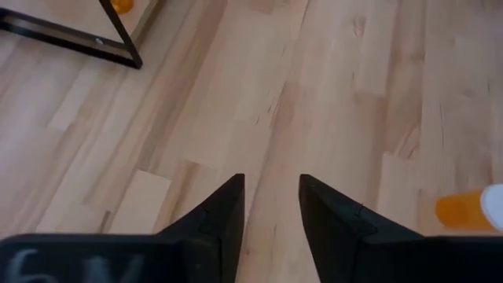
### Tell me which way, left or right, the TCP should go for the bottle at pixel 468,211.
right

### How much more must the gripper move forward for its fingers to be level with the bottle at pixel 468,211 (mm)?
119 millimetres

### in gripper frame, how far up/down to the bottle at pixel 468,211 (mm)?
down 94 millimetres

